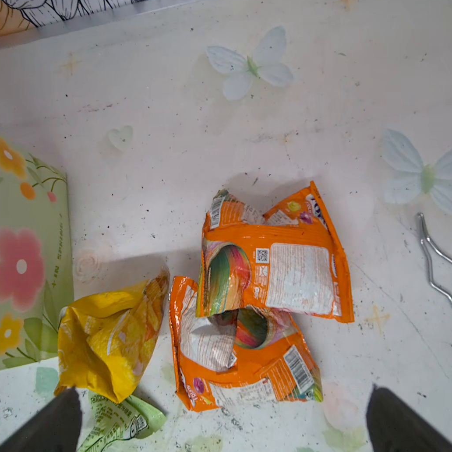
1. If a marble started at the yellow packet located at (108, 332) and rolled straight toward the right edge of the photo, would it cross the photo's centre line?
yes
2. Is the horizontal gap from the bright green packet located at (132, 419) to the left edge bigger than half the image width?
no
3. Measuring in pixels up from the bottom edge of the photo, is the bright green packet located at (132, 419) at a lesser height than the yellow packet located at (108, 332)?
yes
